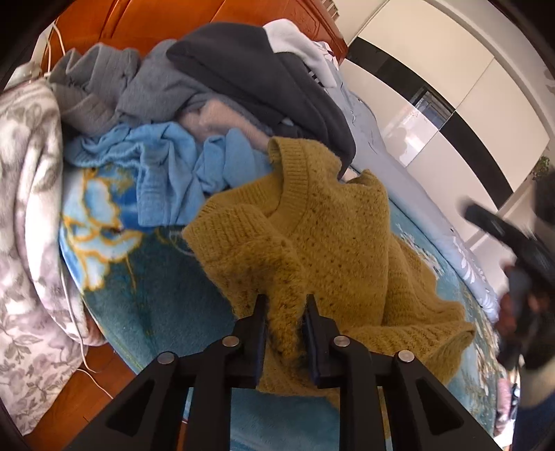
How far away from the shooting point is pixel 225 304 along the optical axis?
0.479ft

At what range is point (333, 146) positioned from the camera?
0.281 m

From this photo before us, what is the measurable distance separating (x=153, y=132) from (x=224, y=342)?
0.203 m

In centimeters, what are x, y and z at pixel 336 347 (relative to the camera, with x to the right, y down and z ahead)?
(2.1, 3.8, 7.2)

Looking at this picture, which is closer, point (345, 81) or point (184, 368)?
point (184, 368)

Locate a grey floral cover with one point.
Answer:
(24, 208)

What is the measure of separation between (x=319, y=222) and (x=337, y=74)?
781mm

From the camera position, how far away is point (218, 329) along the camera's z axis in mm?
132

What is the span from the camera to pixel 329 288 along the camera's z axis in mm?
145

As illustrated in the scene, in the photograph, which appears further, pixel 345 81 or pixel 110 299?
pixel 345 81

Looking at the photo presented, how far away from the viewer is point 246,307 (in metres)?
0.118

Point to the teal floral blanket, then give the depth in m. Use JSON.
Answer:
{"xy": [146, 291], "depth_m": 0.120}

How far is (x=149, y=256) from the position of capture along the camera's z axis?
13.4 centimetres

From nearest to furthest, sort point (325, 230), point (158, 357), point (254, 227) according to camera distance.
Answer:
1. point (158, 357)
2. point (254, 227)
3. point (325, 230)

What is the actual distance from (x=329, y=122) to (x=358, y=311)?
248 mm

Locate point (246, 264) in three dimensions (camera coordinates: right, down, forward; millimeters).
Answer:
(-18, 10, 111)

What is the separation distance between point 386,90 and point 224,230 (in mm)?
1895

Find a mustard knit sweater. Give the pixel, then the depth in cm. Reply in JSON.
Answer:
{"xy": [333, 236], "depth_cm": 15.3}

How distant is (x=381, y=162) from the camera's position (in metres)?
0.681

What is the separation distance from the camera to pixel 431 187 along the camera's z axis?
4.940 ft
